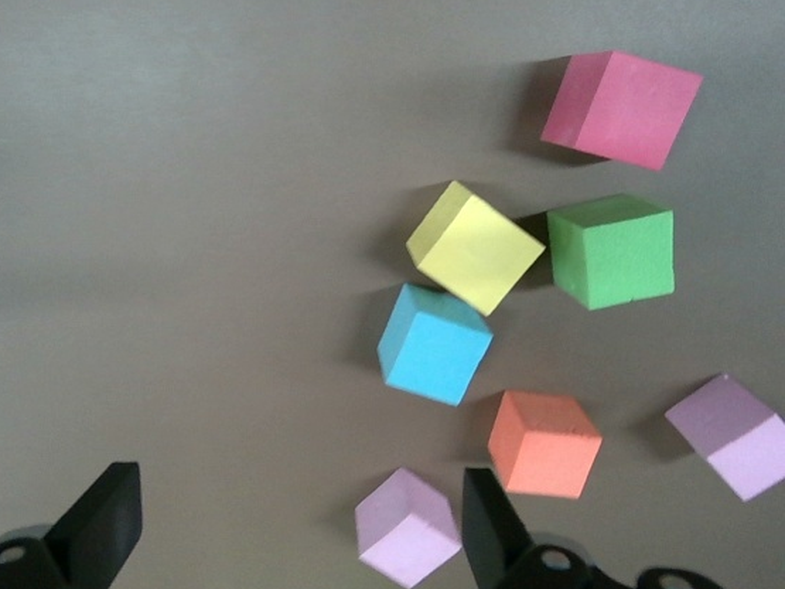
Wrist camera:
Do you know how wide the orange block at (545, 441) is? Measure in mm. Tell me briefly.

About 86 mm.

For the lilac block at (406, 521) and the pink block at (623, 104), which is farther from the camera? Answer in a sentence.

The lilac block is more distant.

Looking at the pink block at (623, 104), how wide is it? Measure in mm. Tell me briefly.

Just about 80 mm.

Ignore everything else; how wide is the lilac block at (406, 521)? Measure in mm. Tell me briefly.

roughly 92 mm

